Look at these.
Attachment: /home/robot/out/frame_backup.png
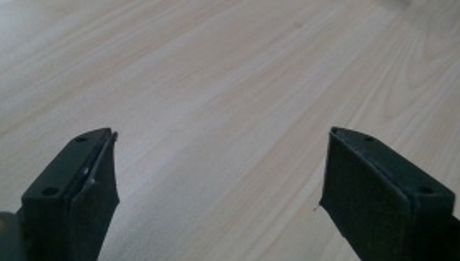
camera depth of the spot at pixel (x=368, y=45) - 26.1 cm.
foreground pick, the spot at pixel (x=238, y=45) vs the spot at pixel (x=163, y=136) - The spot at pixel (x=163, y=136).
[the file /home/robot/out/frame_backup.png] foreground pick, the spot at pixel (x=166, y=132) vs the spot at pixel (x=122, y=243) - The spot at pixel (x=122, y=243).
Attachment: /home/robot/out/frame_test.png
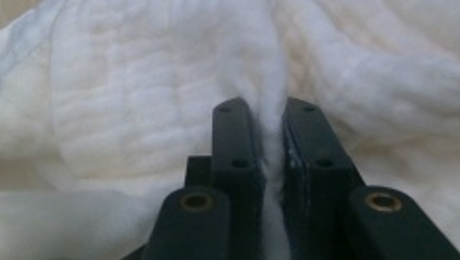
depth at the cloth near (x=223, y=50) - 11.4 cm.
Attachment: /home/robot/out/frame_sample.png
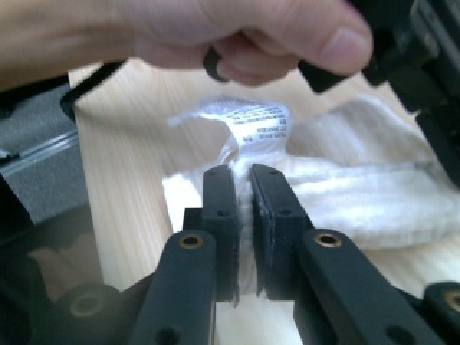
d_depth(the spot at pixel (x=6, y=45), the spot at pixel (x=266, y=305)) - 2.6 cm.
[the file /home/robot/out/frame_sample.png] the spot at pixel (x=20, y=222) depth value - 41.5 cm.
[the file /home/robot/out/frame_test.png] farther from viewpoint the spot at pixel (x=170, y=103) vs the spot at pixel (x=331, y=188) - The spot at pixel (x=170, y=103).
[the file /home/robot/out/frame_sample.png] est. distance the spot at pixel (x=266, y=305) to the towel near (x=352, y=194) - 7.0 cm.
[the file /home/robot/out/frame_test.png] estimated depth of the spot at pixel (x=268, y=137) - 9.4 cm.
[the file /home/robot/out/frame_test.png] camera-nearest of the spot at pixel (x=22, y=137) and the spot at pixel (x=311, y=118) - The spot at pixel (x=311, y=118).
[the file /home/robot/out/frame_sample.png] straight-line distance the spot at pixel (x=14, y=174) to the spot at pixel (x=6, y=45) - 127.2 cm.
